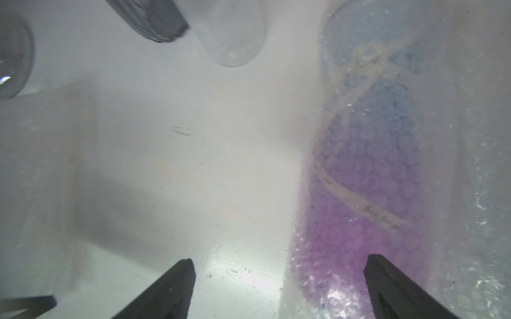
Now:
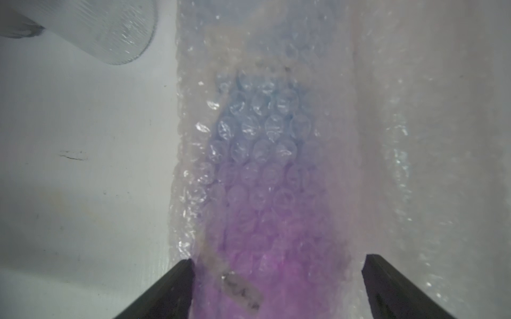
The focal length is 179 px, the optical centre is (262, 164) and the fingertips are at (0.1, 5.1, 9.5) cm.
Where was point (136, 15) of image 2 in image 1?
[256, 31]
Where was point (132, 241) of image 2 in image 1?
[218, 204]
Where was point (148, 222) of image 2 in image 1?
[233, 190]
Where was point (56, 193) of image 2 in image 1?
[164, 158]
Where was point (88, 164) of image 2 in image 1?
[192, 139]
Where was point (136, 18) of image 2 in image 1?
[254, 33]
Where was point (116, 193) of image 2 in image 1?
[211, 164]
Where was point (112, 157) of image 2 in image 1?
[211, 135]
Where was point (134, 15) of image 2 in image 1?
[254, 30]
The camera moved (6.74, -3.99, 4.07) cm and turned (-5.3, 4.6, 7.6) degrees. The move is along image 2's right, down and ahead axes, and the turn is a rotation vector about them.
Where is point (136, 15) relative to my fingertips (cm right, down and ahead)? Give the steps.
Same point in image 1: (256, 31)
Lens distortion: small
Without the rotation = (256, 31) rotated by (5.3, -4.6, -7.6) degrees = (220, 5)
Disparity in x = 220 - 136 = 84 px
Pixels from centre = 220 - 262 = -42 px
Depth = (focal length · move right - pixels from centre · move ahead) / disparity = (179 · 6.74 - (-42) · 4.07) / 84 = (1206.46 - (-170.94)) / 84 = 1377.4 / 84 = 16.4 cm
Right of the camera ≈ -11.6 cm
Down from the camera ≈ -12.8 cm
Offset = (right, down, depth) - fingertips = (-11.6, -12.8, 16.4) - (0.1, 5.1, 9.5) = (-11.7, -17.9, 6.9) cm
Between the fingers? no
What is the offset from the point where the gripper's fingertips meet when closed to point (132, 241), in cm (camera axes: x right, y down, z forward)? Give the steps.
Same point in image 1: (218, 204)
Lens distortion: small
Without the rotation = (218, 204) rotated by (5.3, -4.6, -7.6) degrees = (208, 194)
Disparity in x = 208 - 132 = 76 px
Pixels from centre = 208 - 262 = -54 px
Depth = (focal length · move right - pixels from centre · move ahead) / disparity = (179 · 6.74 - (-54) · 4.07) / 76 = (1206.46 - (-219.78)) / 76 = 1426.24 / 76 = 18.8 cm
Right of the camera ≈ -13.8 cm
Down from the camera ≈ 7.6 cm
Offset = (right, down, depth) - fingertips = (-13.8, 7.6, 18.8) - (0.1, 5.1, 9.5) = (-13.9, 2.5, 9.3) cm
Between the fingers? no
